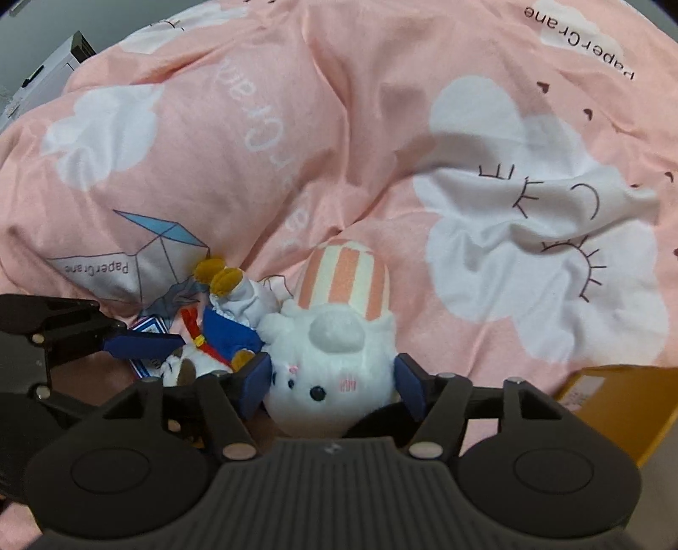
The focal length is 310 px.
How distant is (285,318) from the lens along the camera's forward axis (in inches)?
5.47

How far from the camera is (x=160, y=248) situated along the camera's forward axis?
0.163 m

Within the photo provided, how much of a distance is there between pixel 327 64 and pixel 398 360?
0.603 feet

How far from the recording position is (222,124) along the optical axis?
0.164 metres

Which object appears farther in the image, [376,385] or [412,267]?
[412,267]

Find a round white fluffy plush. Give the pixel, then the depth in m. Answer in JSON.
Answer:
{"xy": [334, 372], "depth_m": 0.119}

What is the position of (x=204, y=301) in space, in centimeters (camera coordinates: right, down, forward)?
(-8.3, 1.1, 19.1)

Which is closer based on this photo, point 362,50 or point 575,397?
point 575,397

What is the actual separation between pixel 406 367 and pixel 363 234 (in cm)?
10.8

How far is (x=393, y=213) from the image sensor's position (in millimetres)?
205

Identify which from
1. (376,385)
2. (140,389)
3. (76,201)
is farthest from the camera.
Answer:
(76,201)

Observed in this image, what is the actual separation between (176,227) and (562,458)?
19.4 cm

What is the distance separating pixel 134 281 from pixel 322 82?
0.568 ft

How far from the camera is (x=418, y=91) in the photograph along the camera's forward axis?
6.55 inches

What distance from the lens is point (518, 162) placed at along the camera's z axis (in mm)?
168

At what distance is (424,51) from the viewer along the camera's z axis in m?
0.161

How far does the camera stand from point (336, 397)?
117 millimetres

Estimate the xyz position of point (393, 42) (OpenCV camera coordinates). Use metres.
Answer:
(0.040, -0.162, 0.163)

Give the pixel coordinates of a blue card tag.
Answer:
[146,332]
